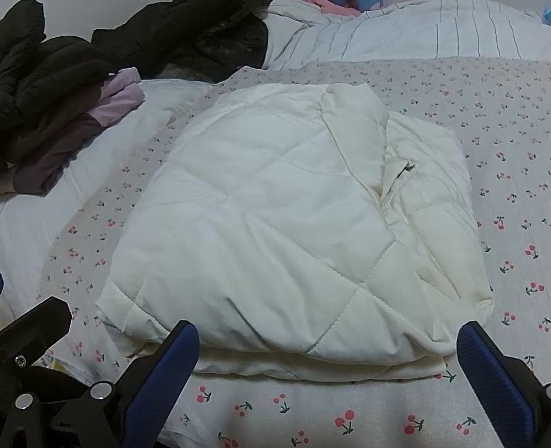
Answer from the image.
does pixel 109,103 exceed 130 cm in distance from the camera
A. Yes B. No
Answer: B. No
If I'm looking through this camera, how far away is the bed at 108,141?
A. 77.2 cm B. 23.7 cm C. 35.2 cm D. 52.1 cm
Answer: D. 52.1 cm
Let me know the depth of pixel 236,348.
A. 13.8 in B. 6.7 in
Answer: B. 6.7 in
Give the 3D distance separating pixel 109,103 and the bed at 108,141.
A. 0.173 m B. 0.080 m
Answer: B. 0.080 m
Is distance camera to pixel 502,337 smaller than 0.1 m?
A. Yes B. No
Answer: B. No
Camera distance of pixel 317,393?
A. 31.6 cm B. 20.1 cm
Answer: B. 20.1 cm
